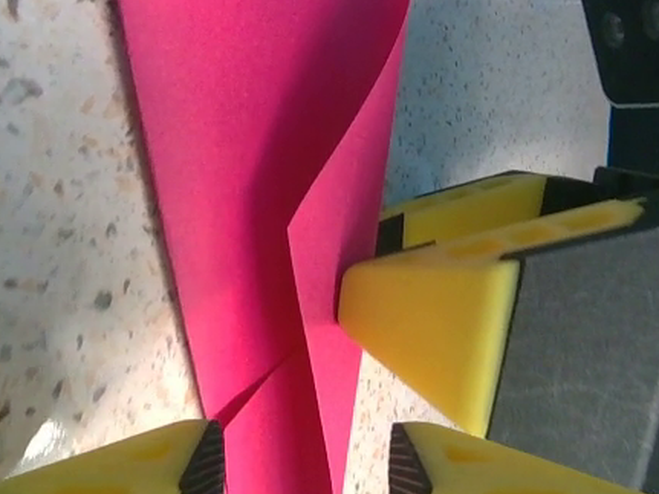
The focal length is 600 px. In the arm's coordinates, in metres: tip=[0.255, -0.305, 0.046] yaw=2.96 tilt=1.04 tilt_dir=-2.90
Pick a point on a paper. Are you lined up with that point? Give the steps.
Paper: at (251, 124)
Spot straight below the gripper: (150, 400)
Error right in the image ≈ 0.025 m
Error up in the image ≈ 0.053 m
Image right, in the arm's axes = (cos(yaw), sin(yaw)) = (cos(2.96), sin(2.96)) = (-0.984, 0.181)
Image up, in the arm's axes = (-sin(yaw), cos(yaw)) = (-0.181, -0.984)
Move = error right × image right + error up × image up = 0.025 × (-0.984, 0.181) + 0.053 × (-0.181, -0.984) = (-0.034, -0.048) m
Target = tip + move = (0.255, -0.305) + (-0.034, -0.048) = (0.221, -0.353) m
Length of the move = √((-0.034)² + (-0.048)²) = 0.059 m
Lined up (within 0.02 m)? 0.059 ≥ 0.02, so no
